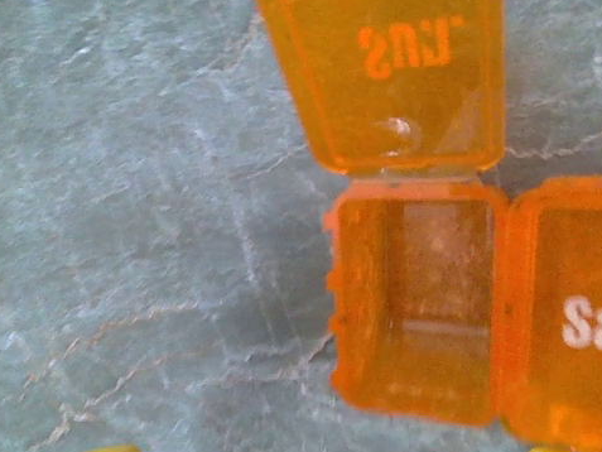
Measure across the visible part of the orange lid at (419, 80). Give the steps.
True size ≈ 2.8 cm
Endpoints: (287, 80), (502, 80)
Apparent size = 502 − 287 = 215 px
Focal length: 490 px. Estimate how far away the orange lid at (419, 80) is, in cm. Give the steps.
Distance from the camera = focal length × true size ÷ apparent size = 490 × 2.8 ÷ 215 = 6.4 cm
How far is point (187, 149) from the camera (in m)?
0.115
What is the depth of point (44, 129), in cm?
13.1
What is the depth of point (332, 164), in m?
0.076
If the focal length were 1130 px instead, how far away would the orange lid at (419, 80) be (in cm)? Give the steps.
Distance from the camera = focal length × true size ÷ apparent size = 1130 × 2.8 ÷ 215 = 14.7 cm
